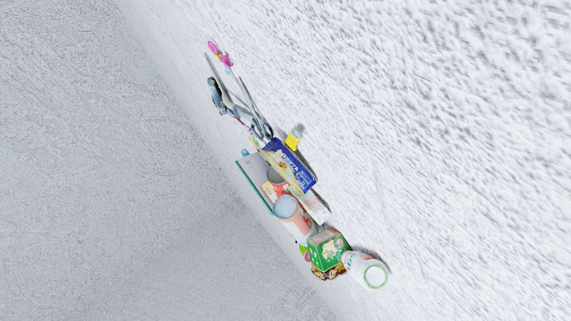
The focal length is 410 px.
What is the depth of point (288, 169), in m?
0.923
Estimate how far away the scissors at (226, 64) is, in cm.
98.9
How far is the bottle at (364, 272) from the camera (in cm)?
97.2
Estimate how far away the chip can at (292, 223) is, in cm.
112.3
